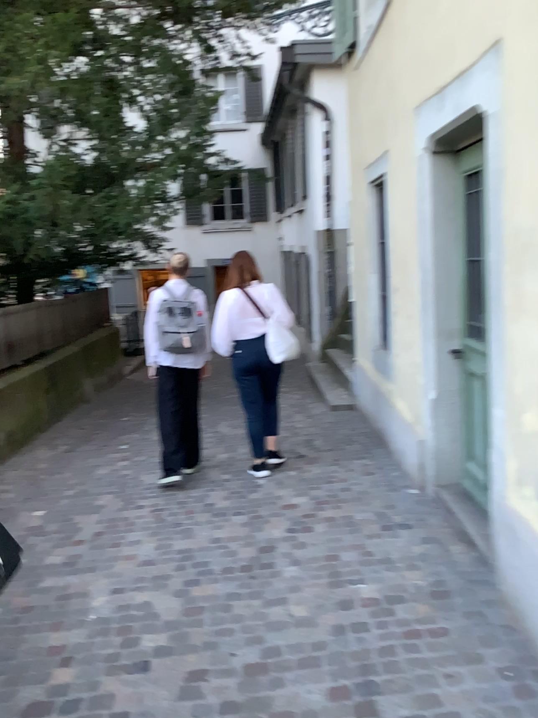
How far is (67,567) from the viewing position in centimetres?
366

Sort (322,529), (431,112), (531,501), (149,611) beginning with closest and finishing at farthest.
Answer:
(531,501)
(149,611)
(431,112)
(322,529)

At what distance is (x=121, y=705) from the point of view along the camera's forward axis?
2414mm

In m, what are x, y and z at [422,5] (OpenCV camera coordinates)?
(0.86, -1.98, 3.65)

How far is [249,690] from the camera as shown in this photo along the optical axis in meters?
2.43

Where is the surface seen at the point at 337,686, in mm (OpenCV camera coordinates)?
(242, 1154, 2376)

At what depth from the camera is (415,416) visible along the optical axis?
14.7ft

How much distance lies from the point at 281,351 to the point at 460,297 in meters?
1.46

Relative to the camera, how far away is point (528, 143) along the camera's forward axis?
7.57ft

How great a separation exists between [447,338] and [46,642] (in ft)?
8.55

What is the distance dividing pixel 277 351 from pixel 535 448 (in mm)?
2522

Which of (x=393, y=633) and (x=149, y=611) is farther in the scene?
(x=149, y=611)

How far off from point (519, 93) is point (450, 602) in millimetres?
2066

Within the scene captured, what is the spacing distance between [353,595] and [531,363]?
1324 mm

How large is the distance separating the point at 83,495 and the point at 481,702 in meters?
3.36

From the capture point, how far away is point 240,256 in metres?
4.88

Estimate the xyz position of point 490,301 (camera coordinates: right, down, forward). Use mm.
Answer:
(1157, -303, 3435)

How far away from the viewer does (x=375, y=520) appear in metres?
3.90

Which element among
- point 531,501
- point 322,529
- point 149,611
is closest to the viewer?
point 531,501

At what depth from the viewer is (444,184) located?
3684mm

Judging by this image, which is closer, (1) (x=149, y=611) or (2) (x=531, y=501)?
(2) (x=531, y=501)

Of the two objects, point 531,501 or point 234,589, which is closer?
point 531,501

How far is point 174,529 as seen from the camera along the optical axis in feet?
13.3
